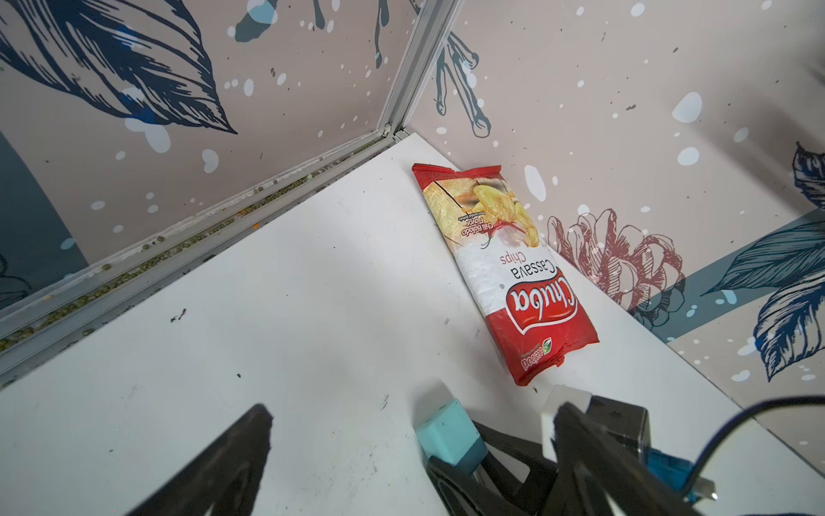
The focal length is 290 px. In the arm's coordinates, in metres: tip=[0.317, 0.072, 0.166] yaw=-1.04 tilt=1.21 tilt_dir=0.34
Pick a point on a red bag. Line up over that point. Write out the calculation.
Red bag: at (504, 268)
Spot straight below the gripper: (308, 470)
Error right in the image ≈ 0.181 m
Error up in the image ≈ 0.186 m
Image right, in the arm's axes = (cos(yaw), sin(yaw)) = (cos(-1.04), sin(-1.04)) = (0.506, -0.862)
Image up, in the arm's axes = (-sin(yaw), cos(yaw)) = (0.862, 0.506)
Move = error right · image right + error up · image up = 0.181 · (0.506, -0.862) + 0.186 · (0.862, 0.506) = (0.252, -0.062) m
Target = tip + move = (0.317, 0.072) + (0.252, -0.062) = (0.569, 0.010) m
Length of the move = √(0.252² + (-0.062)²) = 0.260 m
Lined up before the move (within 0.02 m)? 0.260 ≥ 0.02, so no
